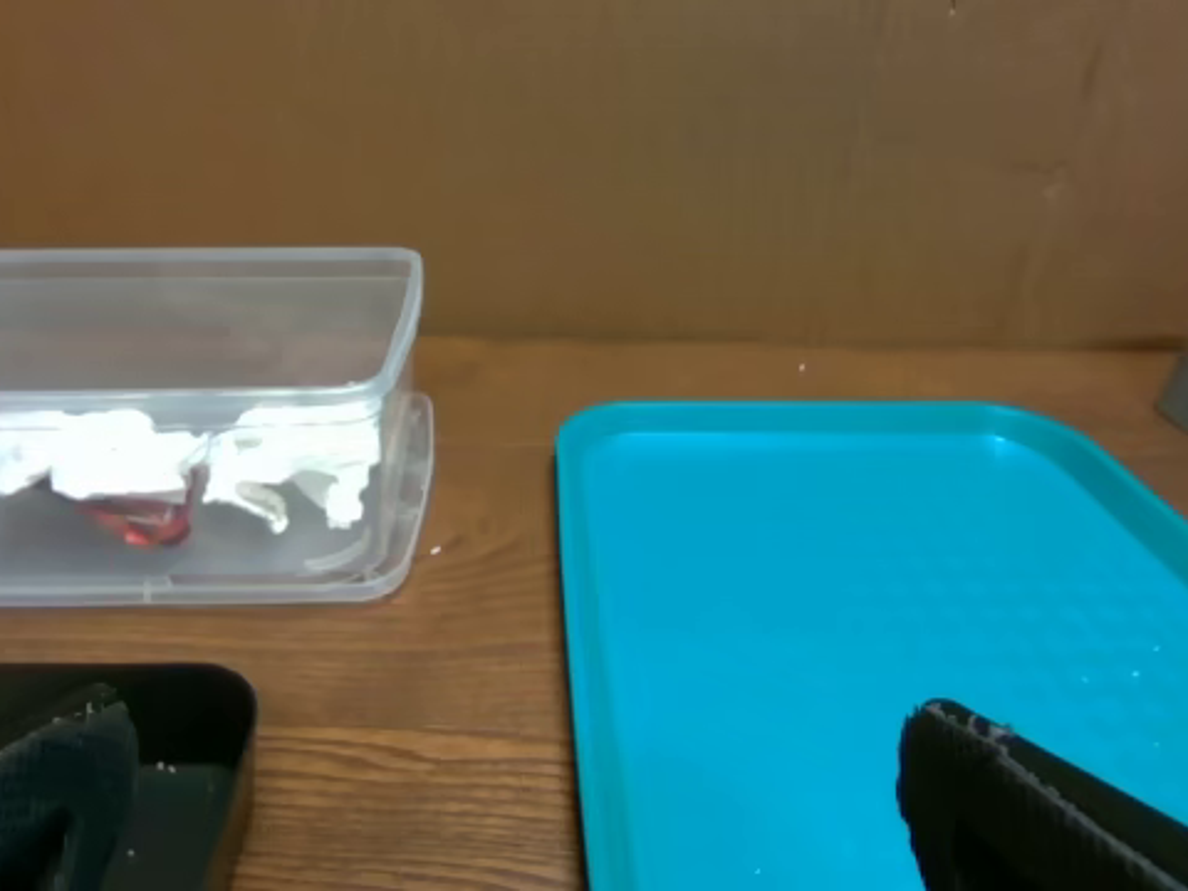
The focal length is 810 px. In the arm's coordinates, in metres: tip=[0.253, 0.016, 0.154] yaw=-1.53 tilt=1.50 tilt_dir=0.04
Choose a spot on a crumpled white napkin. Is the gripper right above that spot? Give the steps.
Crumpled white napkin: pixel (152, 459)
Going straight down, the gripper lands: below the picture
Offset right in the picture: about -0.148 m
Offset up in the picture: about 0.210 m
Picture right, in the arm's axes = (cos(yaw), sin(yaw)) = (cos(-1.53), sin(-1.53)) = (0.041, -0.999)
Picture up, in the arm's axes = (-sin(yaw), cos(yaw)) = (0.999, 0.041)
Move = offset right * picture right + offset up * picture up = -0.148 * (0.041, -0.999) + 0.210 * (0.999, 0.041) = (0.204, 0.156) m
Target = tip + move = (0.253, 0.016) + (0.204, 0.156) = (0.457, 0.172) m
Distance to move = sqrt(0.204^2 + 0.156^2) = 0.257 m
Lined up (within 0.02 m)? 0.257 >= 0.02, so no
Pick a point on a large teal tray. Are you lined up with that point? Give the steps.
Large teal tray: pixel (892, 595)
Going straight down, the gripper lands: below the picture
Offset right in the picture: about 0.171 m
Offset up in the picture: about 0.218 m
Picture right, in the arm's axes = (cos(yaw), sin(yaw)) = (cos(-1.53), sin(-1.53)) = (0.041, -0.999)
Picture up, in the arm's axes = (-sin(yaw), cos(yaw)) = (0.999, 0.041)
Move = offset right * picture right + offset up * picture up = 0.171 * (0.041, -0.999) + 0.218 * (0.999, 0.041) = (0.225, -0.162) m
Target = tip + move = (0.253, 0.016) + (0.225, -0.162) = (0.478, -0.146) m
Distance to move = sqrt(0.225^2 + (-0.162)^2) = 0.277 m
Lined up (within 0.02 m)? 0.277 >= 0.02, so no
